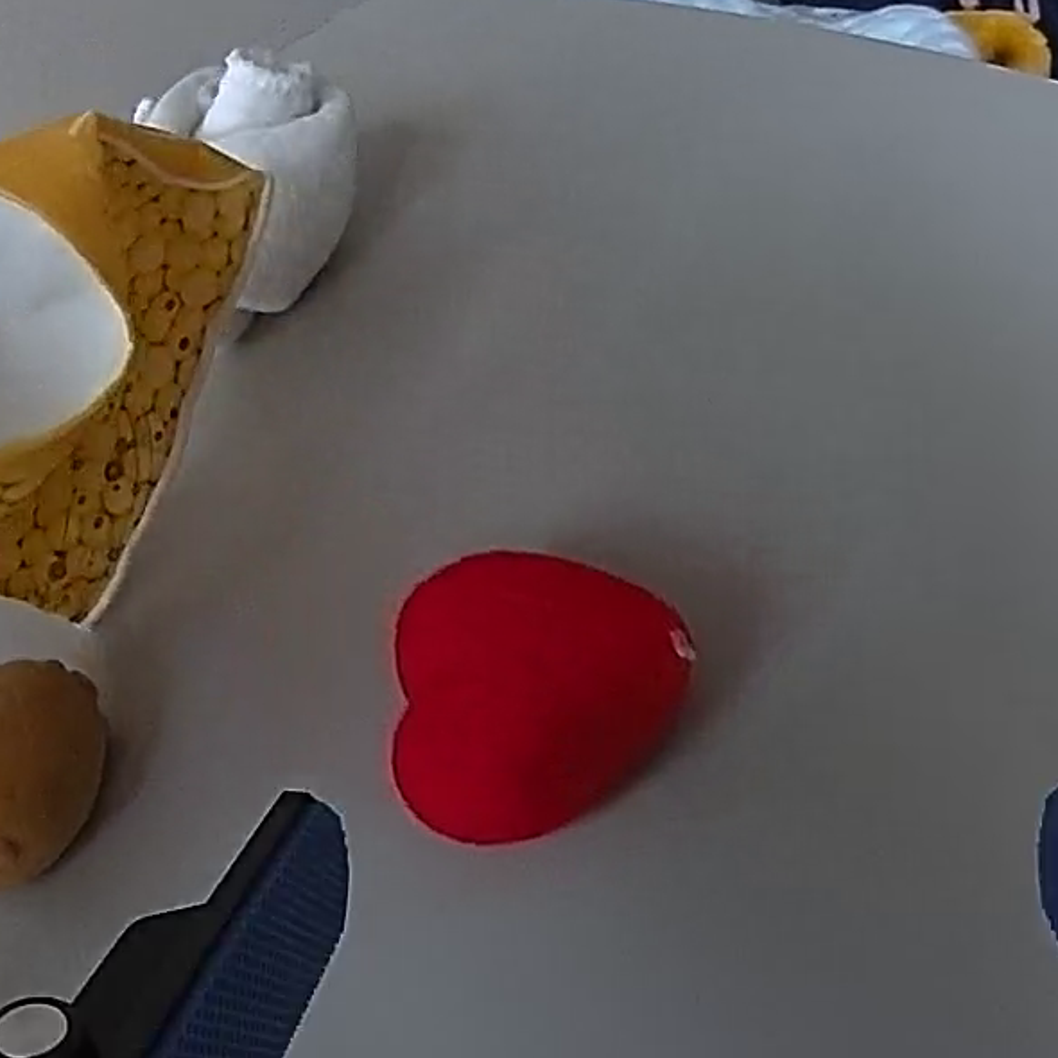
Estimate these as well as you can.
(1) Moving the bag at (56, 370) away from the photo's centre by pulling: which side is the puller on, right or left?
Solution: Left
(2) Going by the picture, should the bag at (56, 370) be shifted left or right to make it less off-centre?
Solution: Right
